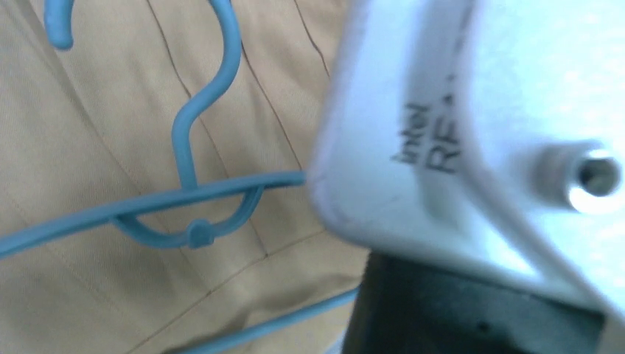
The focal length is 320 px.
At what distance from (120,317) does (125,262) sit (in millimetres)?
36

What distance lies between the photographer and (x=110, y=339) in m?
0.186

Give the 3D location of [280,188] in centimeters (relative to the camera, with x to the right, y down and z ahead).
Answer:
(-2.0, 0.6, 20.5)

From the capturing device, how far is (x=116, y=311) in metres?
0.183

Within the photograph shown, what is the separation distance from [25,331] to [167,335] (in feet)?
0.233

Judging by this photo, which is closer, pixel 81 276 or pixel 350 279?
pixel 81 276

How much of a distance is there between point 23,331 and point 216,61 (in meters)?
0.177

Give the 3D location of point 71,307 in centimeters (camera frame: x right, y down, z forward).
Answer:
(-13.3, 7.0, 17.3)

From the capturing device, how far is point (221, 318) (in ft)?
0.691

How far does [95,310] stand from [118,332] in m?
0.020

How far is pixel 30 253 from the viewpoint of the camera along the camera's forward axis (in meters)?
0.158

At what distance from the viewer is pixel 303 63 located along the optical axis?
190 mm

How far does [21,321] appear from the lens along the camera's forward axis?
0.544ft

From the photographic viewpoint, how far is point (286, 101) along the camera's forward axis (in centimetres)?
19.1

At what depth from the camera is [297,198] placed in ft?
0.694

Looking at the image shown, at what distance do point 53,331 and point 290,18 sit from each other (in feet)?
0.718

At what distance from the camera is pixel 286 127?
0.636ft

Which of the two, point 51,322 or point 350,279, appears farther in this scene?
point 350,279

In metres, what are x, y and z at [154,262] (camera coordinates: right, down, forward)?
(-0.092, 0.049, 0.185)

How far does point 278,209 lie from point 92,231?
103 millimetres

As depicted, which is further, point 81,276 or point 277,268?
point 277,268
